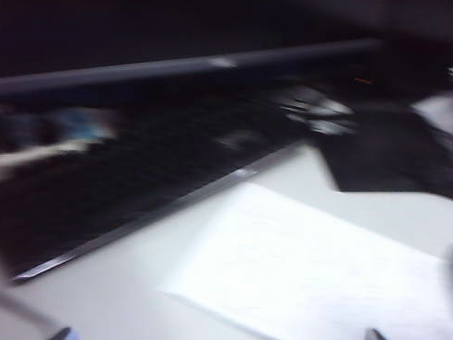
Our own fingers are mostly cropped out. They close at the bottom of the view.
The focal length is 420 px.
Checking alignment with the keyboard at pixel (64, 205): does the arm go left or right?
left
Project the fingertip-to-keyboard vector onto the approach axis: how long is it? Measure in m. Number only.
0.303
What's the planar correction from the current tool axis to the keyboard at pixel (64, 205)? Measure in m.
0.200 left, 0.171 down
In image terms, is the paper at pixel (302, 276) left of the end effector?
nope
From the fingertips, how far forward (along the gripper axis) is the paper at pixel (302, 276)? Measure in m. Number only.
0.283
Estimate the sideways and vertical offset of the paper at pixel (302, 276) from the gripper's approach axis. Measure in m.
0.053 right, 0.252 down
